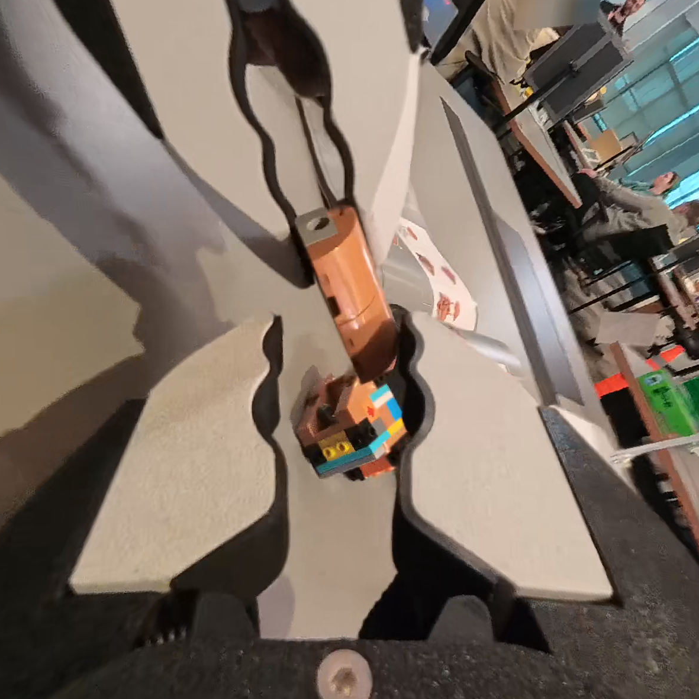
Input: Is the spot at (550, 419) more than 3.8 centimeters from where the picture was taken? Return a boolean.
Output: true
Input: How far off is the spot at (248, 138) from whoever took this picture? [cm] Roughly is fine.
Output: 12 centimeters
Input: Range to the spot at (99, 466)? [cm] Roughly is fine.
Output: 8 centimeters
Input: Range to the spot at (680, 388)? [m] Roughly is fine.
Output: 1.63 meters
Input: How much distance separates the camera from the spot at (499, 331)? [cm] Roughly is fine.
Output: 44 centimeters
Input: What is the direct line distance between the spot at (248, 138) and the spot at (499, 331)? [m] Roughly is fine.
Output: 0.36 meters
